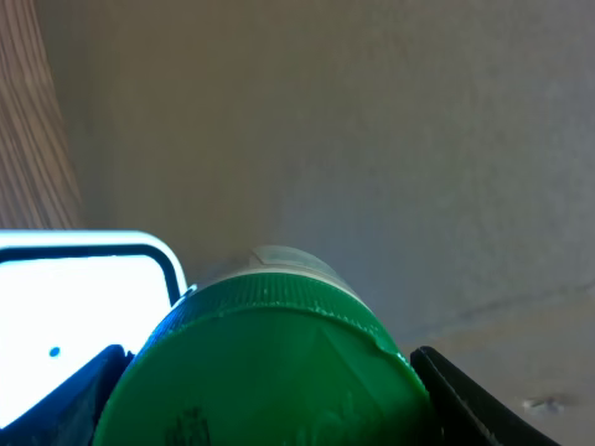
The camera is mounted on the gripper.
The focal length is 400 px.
**Question:** Estimate the camera's range to pixel [242, 415]. (Unit: millimeters) Number only.
**Answer:** 67

**Question:** How far away does pixel [56, 139] sit from the point where this was shot (millimeters)? Number only.
**Answer:** 273

**Question:** Pixel [410, 392] or pixel [547, 77], which one's closer?
**Answer:** pixel [410, 392]

**Question:** In terms of depth, which comes first from the camera: pixel [244, 55] or pixel [337, 247]?
**Answer:** pixel [337, 247]

**Question:** the camera and pixel [279, 214] more than 510 millimeters apart?
**Answer:** nope

